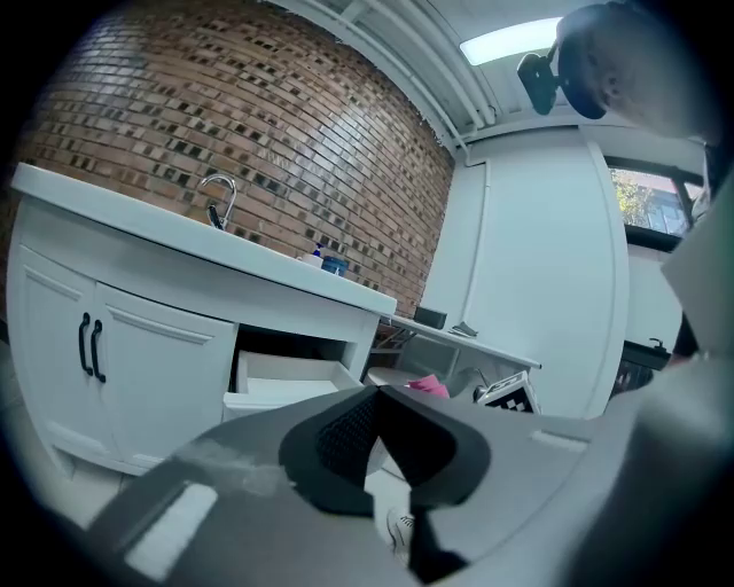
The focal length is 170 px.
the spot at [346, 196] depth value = 84.9 centimetres
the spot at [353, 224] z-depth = 90.9 centimetres
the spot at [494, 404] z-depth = 15.8 centimetres
